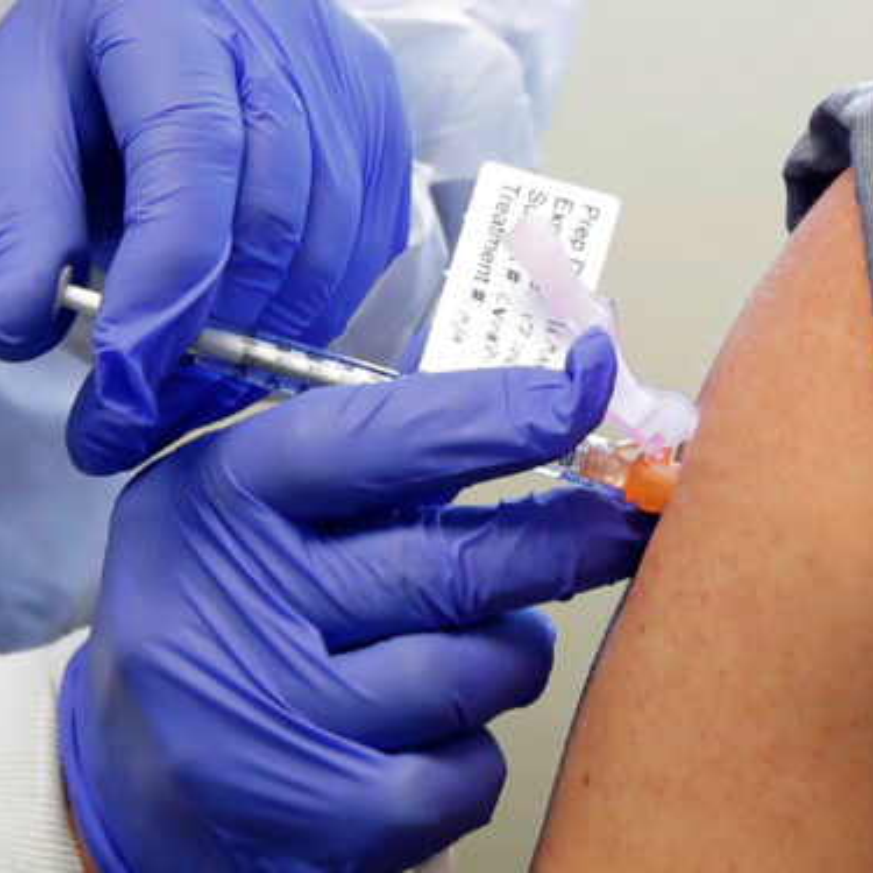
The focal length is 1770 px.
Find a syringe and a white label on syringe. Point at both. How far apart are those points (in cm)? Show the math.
Syringe: pixel (348, 371), depth: about 37.5 cm
White label on syringe: pixel (499, 282), depth: about 34.5 cm
Difference in the image plane: about 3.4 cm
Depth difference = 37.5 - 34.5 = 3.0 cm
Distance = sqrt(difference in the image plane^2 + depth difference^2) = sqrt(3.4^2 + 3.0^2) = 4.5 cm
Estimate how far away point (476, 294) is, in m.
0.347
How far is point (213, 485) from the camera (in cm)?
36.3
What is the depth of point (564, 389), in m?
0.336
